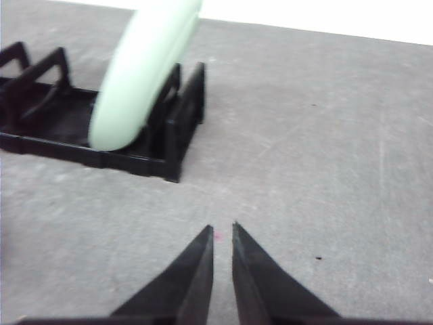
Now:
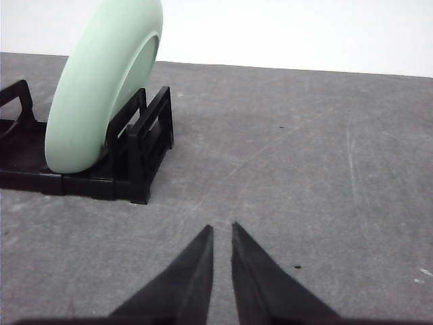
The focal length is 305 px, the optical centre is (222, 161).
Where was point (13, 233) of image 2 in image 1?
[58, 203]
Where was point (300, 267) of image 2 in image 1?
[321, 258]
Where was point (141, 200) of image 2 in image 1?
[174, 178]
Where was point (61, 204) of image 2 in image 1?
[101, 177]
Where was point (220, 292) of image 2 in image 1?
hidden
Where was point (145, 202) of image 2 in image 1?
[177, 181]
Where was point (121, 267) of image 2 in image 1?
[157, 244]
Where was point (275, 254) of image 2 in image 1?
[298, 243]
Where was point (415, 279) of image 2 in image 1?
[430, 279]
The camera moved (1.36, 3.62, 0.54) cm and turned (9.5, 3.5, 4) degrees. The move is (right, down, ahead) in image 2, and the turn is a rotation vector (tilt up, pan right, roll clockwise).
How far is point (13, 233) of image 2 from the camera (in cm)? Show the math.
Same point in image 1: (58, 203)
Lens distortion: small
Corrected for the turn = (58, 203) rotated by (-9.5, -3.5, -4) degrees = (31, 272)
Shift in y = 272 - 233 = 39 px
Pixels from centre = 272 - 161 = 111 px
Depth = (focal length * move down - pixels from centre * move ahead) / shift = (305 * 3.62 - 111 * 0.54) / 39 = (1104.1 - 59.94) / 39 = 1044.16 / 39 = 26.8 cm
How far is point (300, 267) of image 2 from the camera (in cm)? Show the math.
Same point in image 1: (321, 258)
Lens distortion: small
Corrected for the turn = (321, 258) rotated by (-9.5, -3.5, -4) degrees = (315, 308)
Shift in y = 308 - 267 = 41 px
Pixels from centre = 308 - 161 = 147 px
Depth = (focal length * move down - pixels from centre * move ahead) / shift = (305 * 3.62 - 147 * 0.54) / 41 = (1104.1 - 79.38) / 41 = 1024.72 / 41 = 25.0 cm
